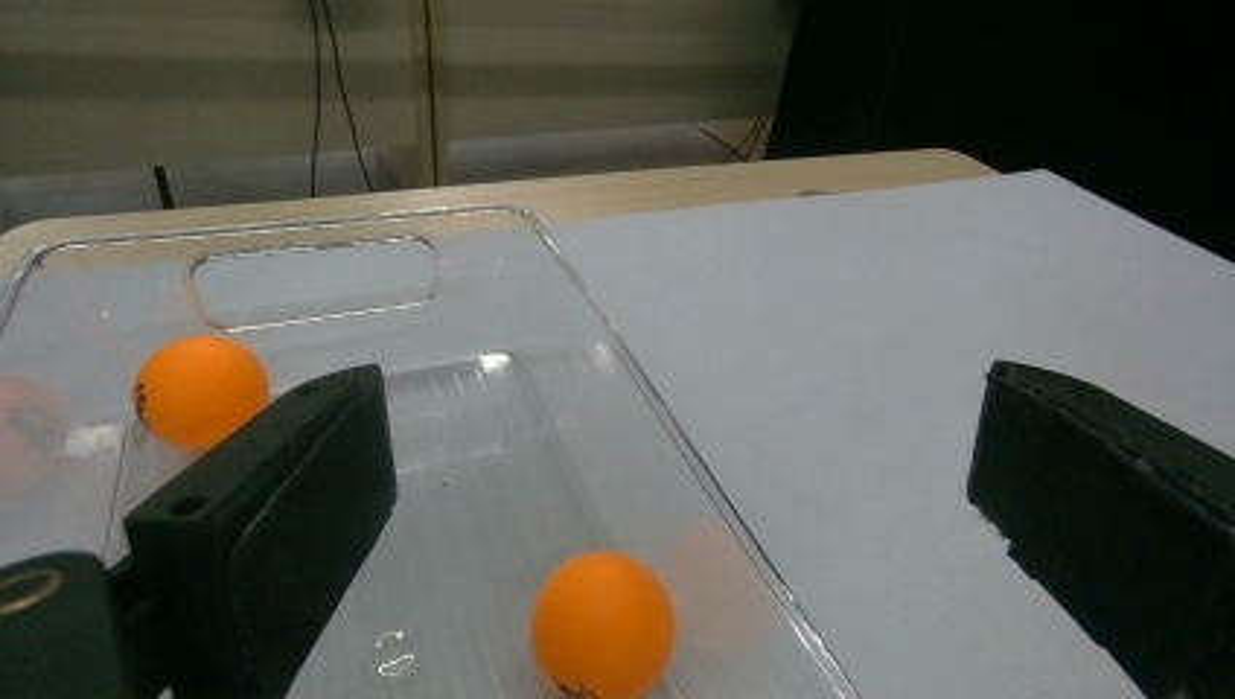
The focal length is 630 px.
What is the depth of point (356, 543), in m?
0.082
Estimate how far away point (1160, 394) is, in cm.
34.5
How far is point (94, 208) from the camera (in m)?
1.472
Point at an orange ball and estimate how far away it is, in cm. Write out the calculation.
Position in the image: (601, 613)
Edge pixels: (531, 624), (674, 624)
Apparent size = 674 - 531 = 143 px
Actual size: about 3.9 cm
Depth = focal length * actual size / apparent size = 630 * 3.9 / 143 = 17.2 cm
